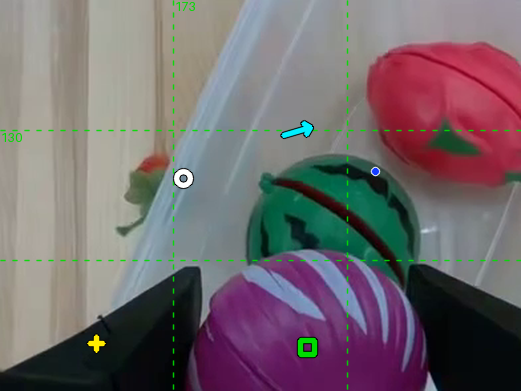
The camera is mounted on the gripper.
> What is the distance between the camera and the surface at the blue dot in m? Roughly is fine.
0.15
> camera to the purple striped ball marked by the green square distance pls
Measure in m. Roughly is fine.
0.07
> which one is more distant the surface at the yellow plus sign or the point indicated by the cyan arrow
point indicated by the cyan arrow
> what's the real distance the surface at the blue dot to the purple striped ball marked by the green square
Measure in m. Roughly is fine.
0.08
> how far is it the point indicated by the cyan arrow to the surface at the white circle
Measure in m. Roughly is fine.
0.07
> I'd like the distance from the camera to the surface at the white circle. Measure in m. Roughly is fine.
0.22
